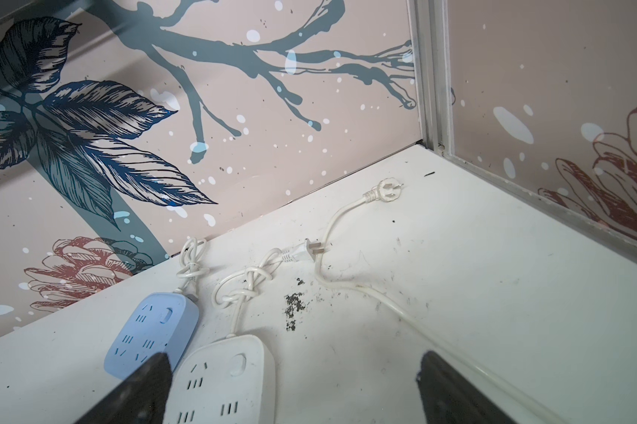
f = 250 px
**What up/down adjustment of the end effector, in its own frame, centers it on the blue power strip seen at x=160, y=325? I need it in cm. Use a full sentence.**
The up/down move of the end effector in its own frame that lines it up with the blue power strip seen at x=160, y=325 is 15.5 centimetres down.

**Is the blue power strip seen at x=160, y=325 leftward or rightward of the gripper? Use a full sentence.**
In this image, the blue power strip seen at x=160, y=325 sits on the gripper's left.

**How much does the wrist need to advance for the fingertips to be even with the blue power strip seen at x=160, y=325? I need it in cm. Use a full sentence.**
For the fingertips to be even with the blue power strip seen at x=160, y=325, the arm must advance 15.7 centimetres.

